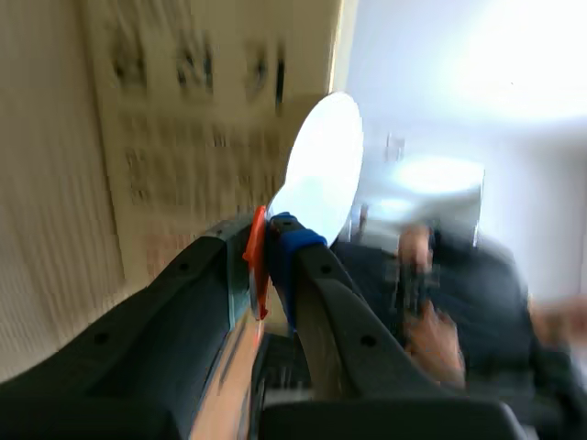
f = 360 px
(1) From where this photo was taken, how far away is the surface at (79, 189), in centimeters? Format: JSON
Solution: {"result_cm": 15.8}
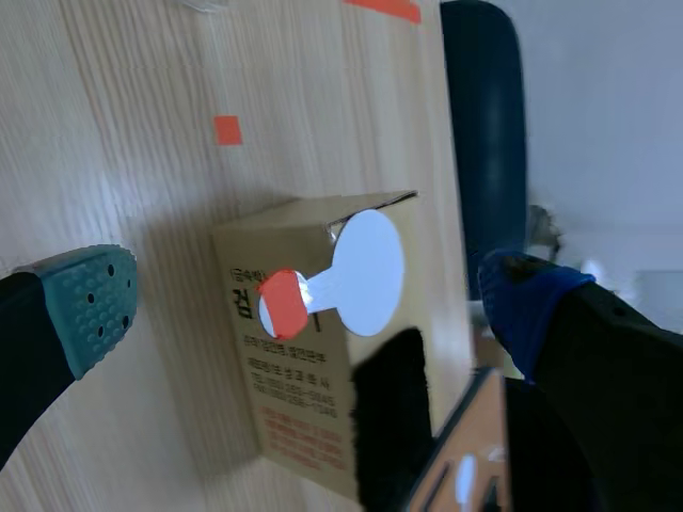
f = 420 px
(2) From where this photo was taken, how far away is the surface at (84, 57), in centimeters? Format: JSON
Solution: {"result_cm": 20.4}
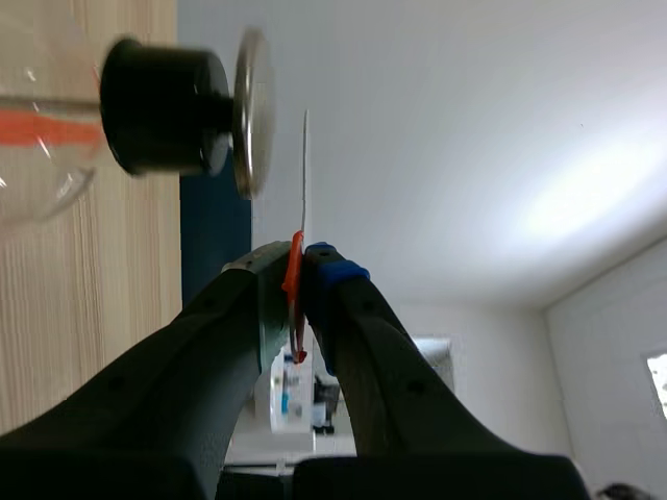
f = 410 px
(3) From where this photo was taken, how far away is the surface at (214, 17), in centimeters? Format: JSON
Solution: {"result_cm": 93.4}
